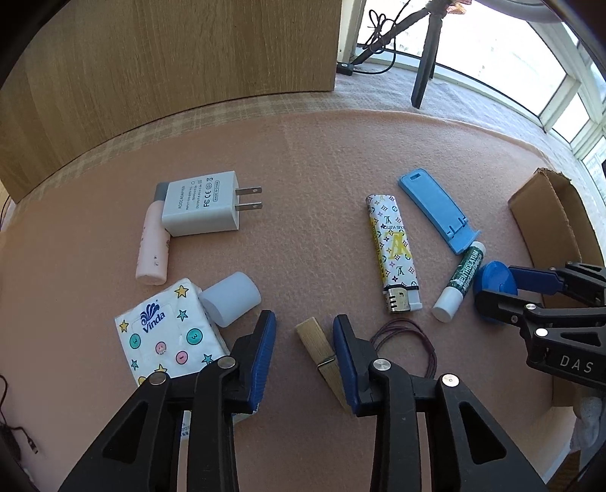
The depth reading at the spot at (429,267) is 14 cm.
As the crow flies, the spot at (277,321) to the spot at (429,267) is 11 cm.
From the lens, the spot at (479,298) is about 13 cm away.
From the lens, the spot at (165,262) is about 12 cm away.
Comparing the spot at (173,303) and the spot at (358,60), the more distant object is the spot at (358,60).
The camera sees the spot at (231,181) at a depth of 13 cm.
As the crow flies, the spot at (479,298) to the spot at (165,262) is 21 cm.
